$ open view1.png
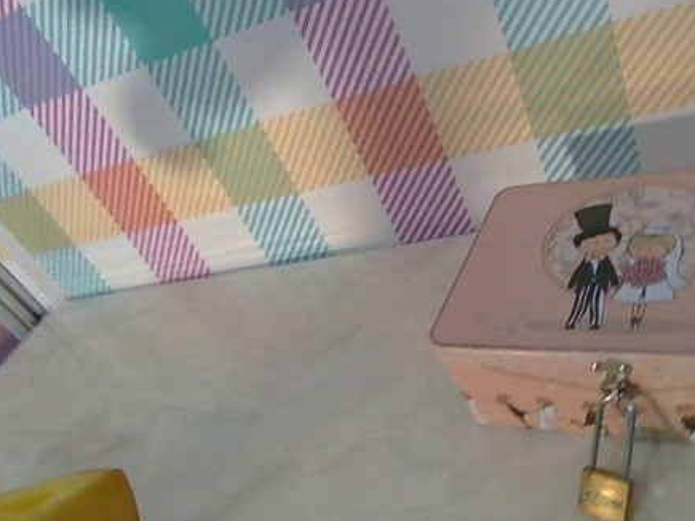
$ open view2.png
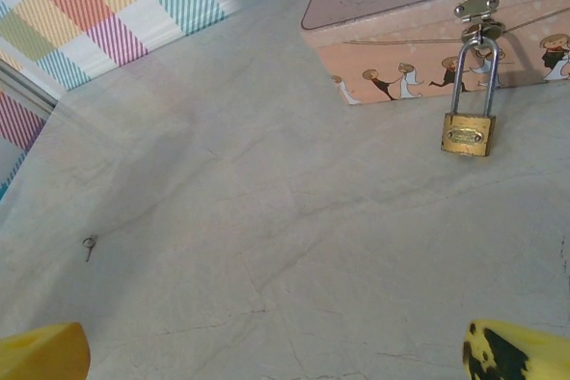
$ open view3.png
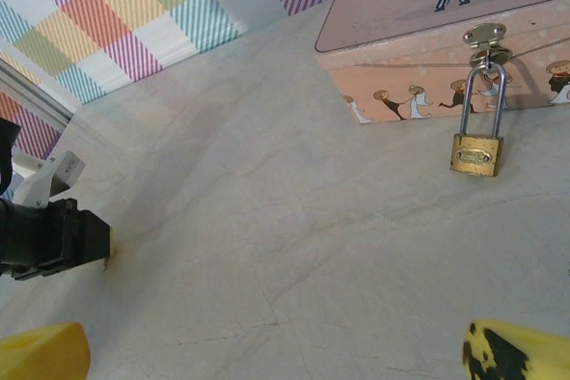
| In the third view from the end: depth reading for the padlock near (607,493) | 36.0 cm |
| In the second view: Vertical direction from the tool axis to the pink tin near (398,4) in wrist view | up |
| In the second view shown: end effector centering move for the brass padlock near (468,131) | 12.8 cm to the right, 0.3 cm up |
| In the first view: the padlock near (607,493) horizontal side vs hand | right |
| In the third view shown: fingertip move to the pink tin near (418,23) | 9.8 cm to the right, 6.6 cm up, 21.1 cm forward |
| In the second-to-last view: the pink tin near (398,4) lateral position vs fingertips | 8.1 cm to the right |
